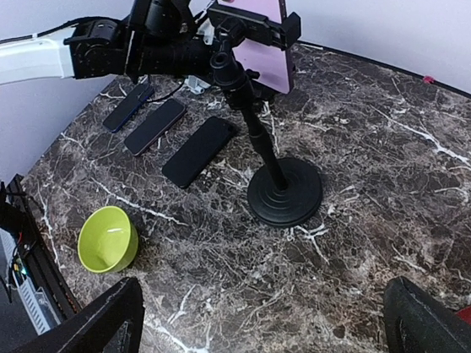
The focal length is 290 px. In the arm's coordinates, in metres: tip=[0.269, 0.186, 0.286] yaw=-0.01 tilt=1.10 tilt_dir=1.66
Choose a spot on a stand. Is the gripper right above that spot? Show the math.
Stand: pixel (285, 187)
Spot straight below the gripper: (308, 325)
Offset right in the picture ≈ -0.019 m
Offset up in the picture ≈ 0.191 m
Picture right, in the arm's axes = (cos(yaw), sin(yaw)) = (cos(-0.01), sin(-0.01)) = (1.000, -0.010)
Picture up, in the arm's axes = (-sin(yaw), cos(yaw)) = (0.010, 1.000)
Move = offset right * picture right + offset up * picture up = -0.019 * (1.000, -0.010) + 0.191 * (0.010, 1.000) = (-0.017, 0.191) m
Target = tip + move = (0.269, 0.186) + (-0.017, 0.191) = (0.252, 0.377) m
Distance to move = sqrt((-0.017)^2 + 0.191^2) = 0.192 m
Lined up (within 0.02 m)? 0.192 >= 0.02, so no
